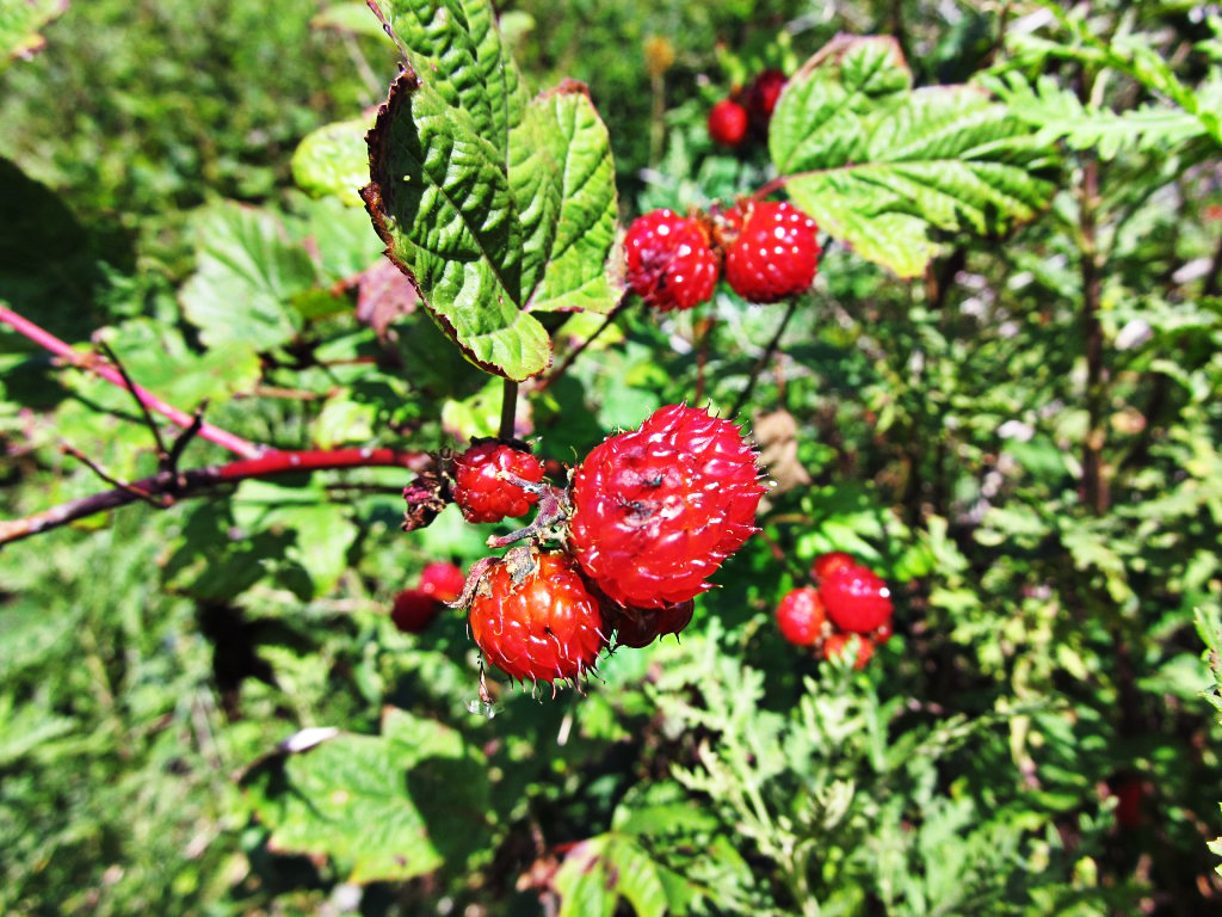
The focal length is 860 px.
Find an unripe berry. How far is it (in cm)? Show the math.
Pixel: (538, 619)
Opposite edges: (477, 586), (599, 652)
Apparent size = √((599 - 477)² + (652 - 586)²) = 139 px
Physical size ≈ 1.3 cm
Distance = focal length × physical size / apparent size = 860 × 1.3 / 139 = 8.0 cm
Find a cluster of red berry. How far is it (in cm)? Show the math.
Pixel: (603, 540)
Opposite edges: (468, 617), (754, 451)
Apparent size = √((754 - 468)² + (617 - 451)²) = 331 px
Physical size ≈ 3.0 cm
Distance = focal length × physical size / apparent size = 860 × 3.0 / 331 = 7.8 cm
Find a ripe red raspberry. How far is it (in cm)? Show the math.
Pixel: (662, 505)
Opposite edges: (597, 583), (733, 424)
Apparent size = √((733 - 597)² + (583 - 424)²) = 209 px
Physical size ≈ 1.9 cm
Distance = focal length × physical size / apparent size = 860 × 1.9 / 209 = 7.8 cm
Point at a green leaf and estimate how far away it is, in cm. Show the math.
Pixel: (901, 155)
Opposite edges: (776, 111), (1042, 204)
Apparent size = √((1042 - 776)² + (204 - 111)²) = 282 px
Physical size ≈ 3.9 cm
Distance = focal length × physical size / apparent size = 860 × 3.9 / 282 = 11.9 cm
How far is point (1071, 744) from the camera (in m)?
0.158
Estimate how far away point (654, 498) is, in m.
0.076
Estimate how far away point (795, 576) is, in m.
0.132
